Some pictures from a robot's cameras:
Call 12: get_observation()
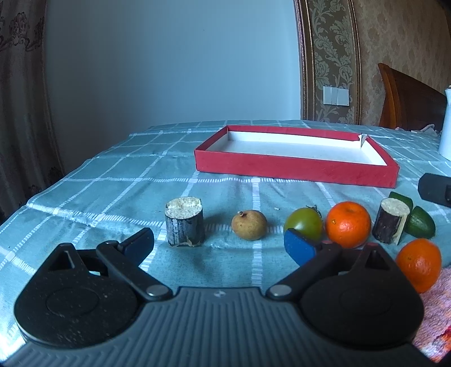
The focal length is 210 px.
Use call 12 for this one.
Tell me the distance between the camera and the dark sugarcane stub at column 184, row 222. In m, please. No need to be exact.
0.17 m
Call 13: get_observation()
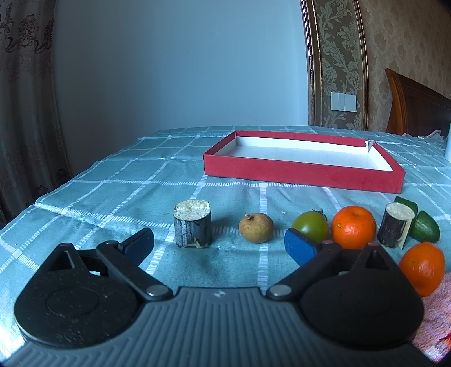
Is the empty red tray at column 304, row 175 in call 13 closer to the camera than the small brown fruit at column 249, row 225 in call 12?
No
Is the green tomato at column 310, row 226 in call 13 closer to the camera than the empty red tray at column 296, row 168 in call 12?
Yes
